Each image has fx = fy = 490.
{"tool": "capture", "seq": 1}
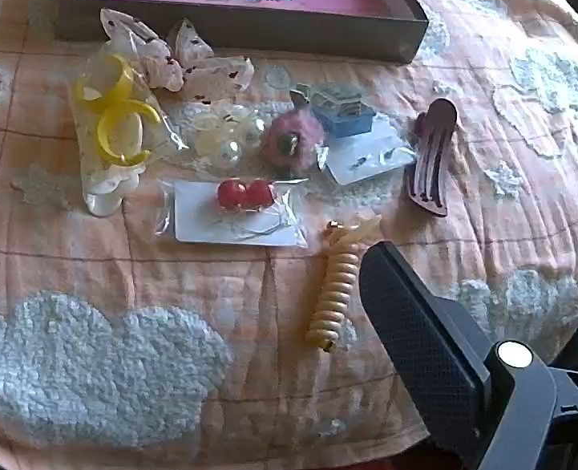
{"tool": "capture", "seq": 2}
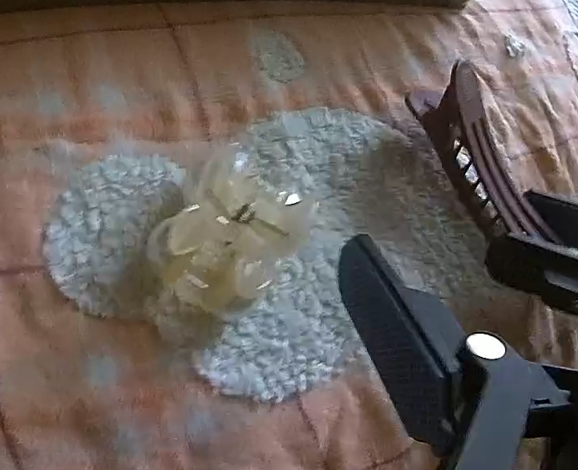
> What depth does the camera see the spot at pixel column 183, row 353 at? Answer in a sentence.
In this image, the depth of the spot at pixel column 183, row 353 is roughly 0.13 m.
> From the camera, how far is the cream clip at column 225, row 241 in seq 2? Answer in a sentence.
The range from the camera to the cream clip at column 225, row 241 in seq 2 is 0.12 m.
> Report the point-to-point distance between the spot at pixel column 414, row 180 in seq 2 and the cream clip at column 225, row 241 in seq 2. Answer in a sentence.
The Euclidean distance from the spot at pixel column 414, row 180 in seq 2 to the cream clip at column 225, row 241 in seq 2 measures 0.09 m.
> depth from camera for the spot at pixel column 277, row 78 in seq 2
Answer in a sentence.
The camera's distance to the spot at pixel column 277, row 78 in seq 2 comes out to 0.17 m.
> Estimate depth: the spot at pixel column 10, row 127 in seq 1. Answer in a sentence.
The camera's distance to the spot at pixel column 10, row 127 in seq 1 comes out to 0.27 m.
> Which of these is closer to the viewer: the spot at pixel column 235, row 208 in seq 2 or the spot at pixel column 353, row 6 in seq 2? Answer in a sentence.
Comparing how far the spot at pixel column 235, row 208 in seq 2 and the spot at pixel column 353, row 6 in seq 2 are from the camera, the nearer is the spot at pixel column 235, row 208 in seq 2.
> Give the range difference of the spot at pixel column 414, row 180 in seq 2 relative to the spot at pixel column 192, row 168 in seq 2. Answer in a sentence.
From the camera, the spot at pixel column 414, row 180 in seq 2 is more distant than the spot at pixel column 192, row 168 in seq 2 by 0.03 m.
